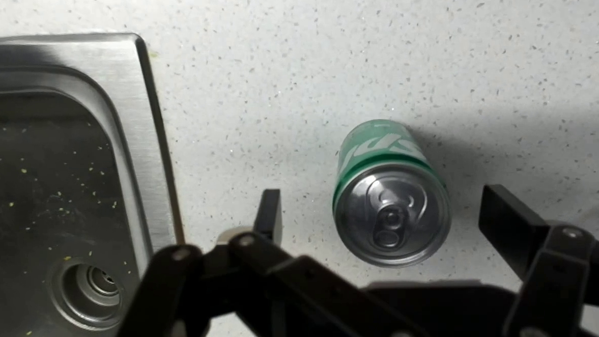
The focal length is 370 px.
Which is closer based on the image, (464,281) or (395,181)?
(395,181)

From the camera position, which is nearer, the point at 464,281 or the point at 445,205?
the point at 445,205

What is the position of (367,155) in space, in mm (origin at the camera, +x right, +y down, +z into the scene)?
(34, -7, 187)

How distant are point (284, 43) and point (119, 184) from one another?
0.17m

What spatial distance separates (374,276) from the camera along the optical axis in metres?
0.30

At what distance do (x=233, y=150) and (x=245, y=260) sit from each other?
7.53 inches

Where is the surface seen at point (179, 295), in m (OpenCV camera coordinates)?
(-0.030, 0.031, 0.094)

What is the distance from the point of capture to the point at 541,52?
0.24m

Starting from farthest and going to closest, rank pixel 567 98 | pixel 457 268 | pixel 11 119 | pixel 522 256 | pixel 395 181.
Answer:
pixel 11 119 > pixel 457 268 > pixel 567 98 > pixel 395 181 > pixel 522 256

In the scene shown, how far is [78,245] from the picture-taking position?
468 millimetres

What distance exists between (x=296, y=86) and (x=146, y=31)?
11.5cm

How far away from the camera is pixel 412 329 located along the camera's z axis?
2.87 inches

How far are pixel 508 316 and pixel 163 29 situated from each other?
0.27 meters

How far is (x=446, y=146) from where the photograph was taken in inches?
10.49

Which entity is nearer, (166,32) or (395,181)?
(395,181)

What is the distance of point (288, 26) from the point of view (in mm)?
257

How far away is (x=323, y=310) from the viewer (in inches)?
3.20

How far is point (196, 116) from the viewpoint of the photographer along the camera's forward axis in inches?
11.29

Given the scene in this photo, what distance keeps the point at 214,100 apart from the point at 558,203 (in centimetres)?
26.4

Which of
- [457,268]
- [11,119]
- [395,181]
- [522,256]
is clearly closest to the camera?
[522,256]

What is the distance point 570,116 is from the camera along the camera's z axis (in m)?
0.25

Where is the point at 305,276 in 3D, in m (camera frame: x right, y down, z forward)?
(0.002, 0.027, 0.093)

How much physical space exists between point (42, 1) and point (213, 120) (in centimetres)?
14.8
